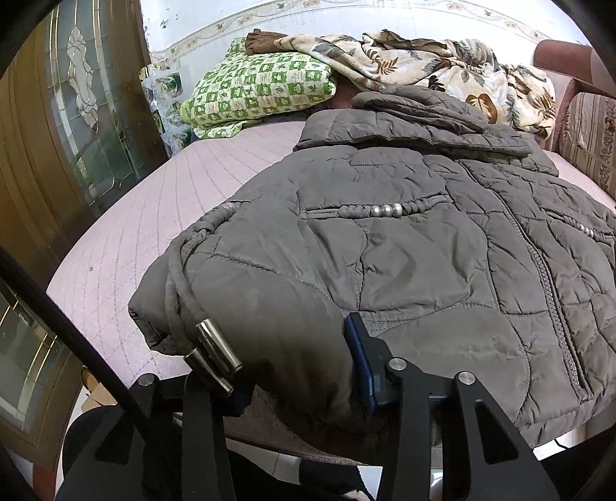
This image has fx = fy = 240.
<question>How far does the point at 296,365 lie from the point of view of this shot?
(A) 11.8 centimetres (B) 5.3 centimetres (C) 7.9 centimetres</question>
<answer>(C) 7.9 centimetres</answer>
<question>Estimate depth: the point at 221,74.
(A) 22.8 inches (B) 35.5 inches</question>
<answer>(A) 22.8 inches</answer>
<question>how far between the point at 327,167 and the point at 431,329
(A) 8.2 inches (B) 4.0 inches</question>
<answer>(A) 8.2 inches</answer>
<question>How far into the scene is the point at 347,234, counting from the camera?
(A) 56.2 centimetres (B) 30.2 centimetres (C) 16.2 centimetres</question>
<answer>(C) 16.2 centimetres</answer>
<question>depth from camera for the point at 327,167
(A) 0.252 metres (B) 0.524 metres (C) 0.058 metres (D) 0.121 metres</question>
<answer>(A) 0.252 metres</answer>
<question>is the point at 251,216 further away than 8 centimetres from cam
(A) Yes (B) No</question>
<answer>(A) Yes</answer>
